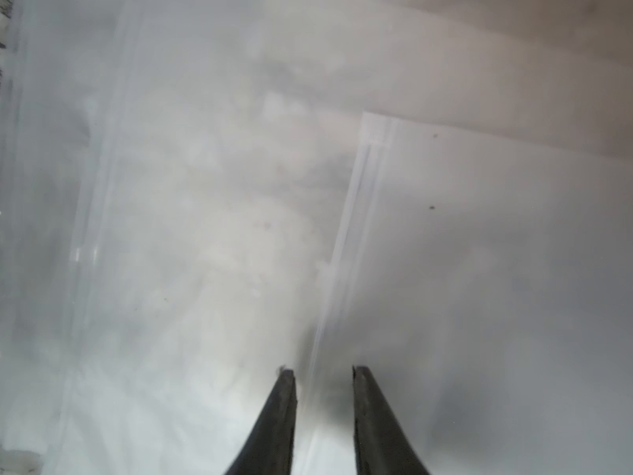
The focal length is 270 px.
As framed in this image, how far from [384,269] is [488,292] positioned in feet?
0.11

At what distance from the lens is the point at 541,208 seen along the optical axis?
0.257 feet

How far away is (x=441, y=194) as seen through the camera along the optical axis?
0.09 meters

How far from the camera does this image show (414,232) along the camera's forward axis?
88 millimetres

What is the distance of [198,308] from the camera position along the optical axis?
0.11 metres

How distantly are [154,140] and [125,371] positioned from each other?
0.10m

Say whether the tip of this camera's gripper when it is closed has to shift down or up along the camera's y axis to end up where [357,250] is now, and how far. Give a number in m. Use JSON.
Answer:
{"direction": "up", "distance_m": 0.046}

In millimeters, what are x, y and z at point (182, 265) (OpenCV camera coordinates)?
(-56, 11, 111)

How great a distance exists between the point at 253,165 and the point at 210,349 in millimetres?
73

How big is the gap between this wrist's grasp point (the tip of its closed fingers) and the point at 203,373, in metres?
0.05

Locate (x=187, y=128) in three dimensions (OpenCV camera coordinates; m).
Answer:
(-0.051, -0.040, 0.105)

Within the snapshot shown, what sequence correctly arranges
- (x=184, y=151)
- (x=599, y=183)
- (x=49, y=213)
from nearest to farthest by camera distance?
1. (x=599, y=183)
2. (x=184, y=151)
3. (x=49, y=213)

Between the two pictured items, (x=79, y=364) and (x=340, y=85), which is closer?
(x=340, y=85)

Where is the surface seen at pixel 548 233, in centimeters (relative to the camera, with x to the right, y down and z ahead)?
(6.9, -0.1, 7.8)

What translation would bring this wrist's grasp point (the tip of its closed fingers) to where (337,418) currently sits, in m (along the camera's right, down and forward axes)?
(0.007, 0.014, 0.005)

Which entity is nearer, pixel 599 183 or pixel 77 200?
pixel 599 183

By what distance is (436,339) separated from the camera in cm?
8.9

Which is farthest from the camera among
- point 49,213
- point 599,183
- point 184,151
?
point 49,213

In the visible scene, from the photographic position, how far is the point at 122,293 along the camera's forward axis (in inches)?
4.74

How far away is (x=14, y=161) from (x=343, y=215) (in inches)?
6.59

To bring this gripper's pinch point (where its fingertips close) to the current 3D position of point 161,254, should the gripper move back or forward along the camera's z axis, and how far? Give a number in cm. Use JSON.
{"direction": "forward", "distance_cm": 1.8}

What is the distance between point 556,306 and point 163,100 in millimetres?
154

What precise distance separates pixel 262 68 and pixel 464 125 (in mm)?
71

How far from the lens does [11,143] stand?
0.13m

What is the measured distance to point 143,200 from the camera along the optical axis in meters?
0.11

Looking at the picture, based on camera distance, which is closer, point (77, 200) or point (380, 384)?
point (380, 384)

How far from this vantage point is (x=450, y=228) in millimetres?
85
